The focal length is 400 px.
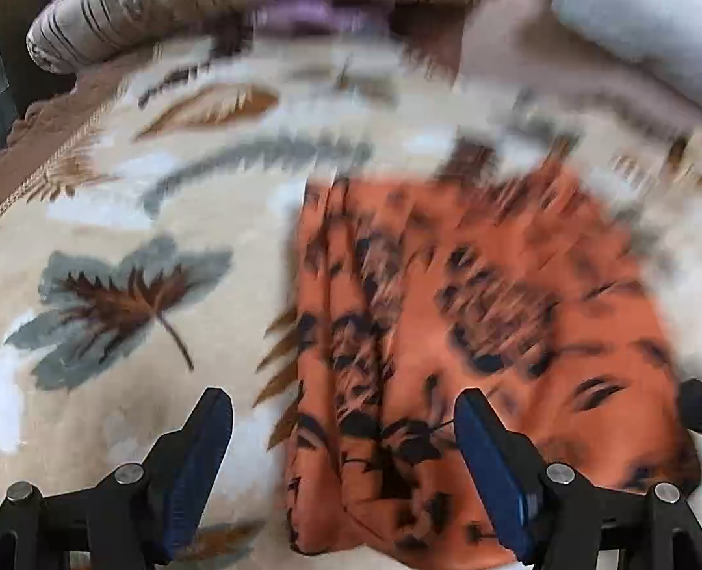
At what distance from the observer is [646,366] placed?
0.181 metres

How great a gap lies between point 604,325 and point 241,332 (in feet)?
0.697

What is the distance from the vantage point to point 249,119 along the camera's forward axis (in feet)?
1.274

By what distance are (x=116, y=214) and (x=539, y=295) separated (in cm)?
31.4

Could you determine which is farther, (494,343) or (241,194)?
(241,194)

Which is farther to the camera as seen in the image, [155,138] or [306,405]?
[155,138]

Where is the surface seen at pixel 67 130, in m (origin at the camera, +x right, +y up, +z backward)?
(-0.342, 0.189, -0.367)

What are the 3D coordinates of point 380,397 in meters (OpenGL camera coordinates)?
(0.013, -0.049, -0.169)

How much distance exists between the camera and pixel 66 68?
46.7 cm

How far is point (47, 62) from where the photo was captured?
440 millimetres

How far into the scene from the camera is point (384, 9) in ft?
1.696

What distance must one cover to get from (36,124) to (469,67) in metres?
0.640

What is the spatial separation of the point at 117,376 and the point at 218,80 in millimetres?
413

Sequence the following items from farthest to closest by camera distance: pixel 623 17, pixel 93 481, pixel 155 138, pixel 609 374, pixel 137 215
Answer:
pixel 623 17 > pixel 155 138 > pixel 137 215 > pixel 609 374 > pixel 93 481

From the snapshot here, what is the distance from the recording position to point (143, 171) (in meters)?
0.324

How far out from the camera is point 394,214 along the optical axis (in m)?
0.244

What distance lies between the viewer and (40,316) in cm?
20.5
